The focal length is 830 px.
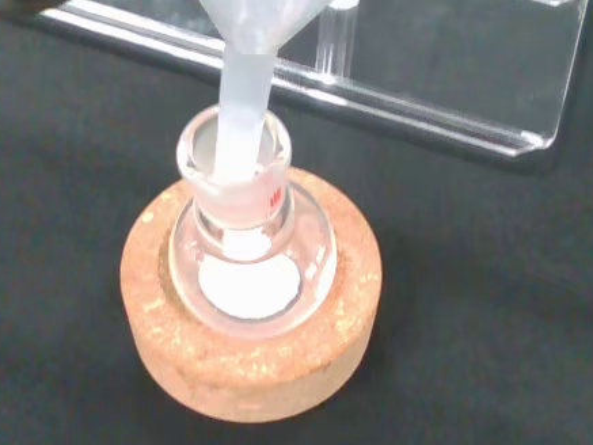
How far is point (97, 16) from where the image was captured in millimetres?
346

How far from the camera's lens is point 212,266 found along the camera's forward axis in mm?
232

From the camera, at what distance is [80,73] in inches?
12.94

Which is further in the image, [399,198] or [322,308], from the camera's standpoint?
[399,198]

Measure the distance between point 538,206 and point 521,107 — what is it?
48 millimetres

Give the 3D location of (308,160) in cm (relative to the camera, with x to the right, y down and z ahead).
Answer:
(0.5, -2.3, 31.0)

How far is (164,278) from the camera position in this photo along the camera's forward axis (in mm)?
239

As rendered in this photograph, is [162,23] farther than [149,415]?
Yes

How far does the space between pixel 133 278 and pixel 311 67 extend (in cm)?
13.5

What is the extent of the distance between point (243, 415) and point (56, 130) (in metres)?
0.135

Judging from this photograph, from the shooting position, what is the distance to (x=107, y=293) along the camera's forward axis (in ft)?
0.899

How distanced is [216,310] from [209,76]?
0.420 feet

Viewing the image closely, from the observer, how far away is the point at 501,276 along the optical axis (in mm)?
286

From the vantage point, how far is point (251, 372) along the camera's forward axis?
228mm

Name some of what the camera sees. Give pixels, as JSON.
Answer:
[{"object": "funnel", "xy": [255, 7]}, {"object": "single cork ring", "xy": [251, 365]}]

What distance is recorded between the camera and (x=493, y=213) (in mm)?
301

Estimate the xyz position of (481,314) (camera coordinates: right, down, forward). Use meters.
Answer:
(0.062, 0.031, 0.277)

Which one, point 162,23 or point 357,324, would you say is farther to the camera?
point 162,23
